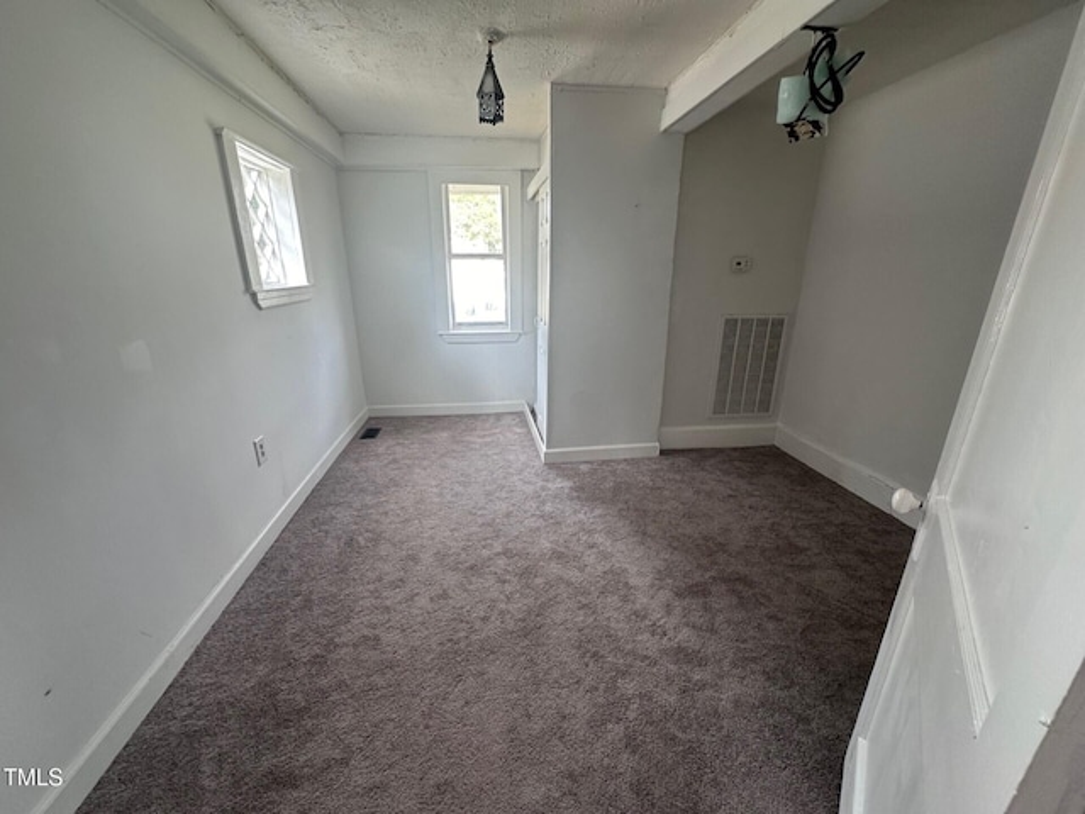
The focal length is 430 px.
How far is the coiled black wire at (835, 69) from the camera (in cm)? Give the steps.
Edge pixels: (828, 25), (828, 116)
Actual size ≈ 30.0 cm
Size in the image = 116 - 25 = 91 px
Distance from the camera = focal length · actual size / size in the image = 430 · 30.0 / 91 = 141.8 cm
